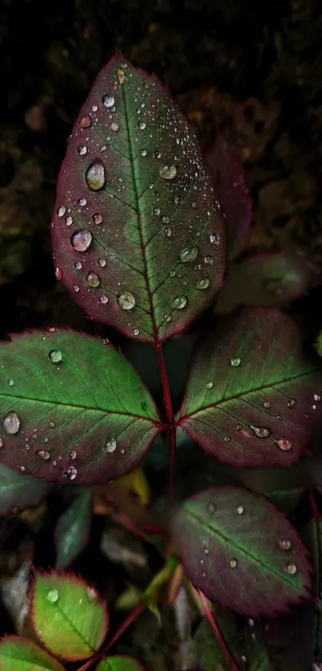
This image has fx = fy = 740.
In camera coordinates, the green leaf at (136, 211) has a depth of 10.6 cm.
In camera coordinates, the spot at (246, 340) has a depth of 11.9 cm.
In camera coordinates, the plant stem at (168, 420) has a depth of 11.9 cm.
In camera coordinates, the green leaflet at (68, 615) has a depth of 12.1 cm.
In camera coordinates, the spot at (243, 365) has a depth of 11.8 cm.
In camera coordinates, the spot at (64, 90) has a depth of 15.5 cm.
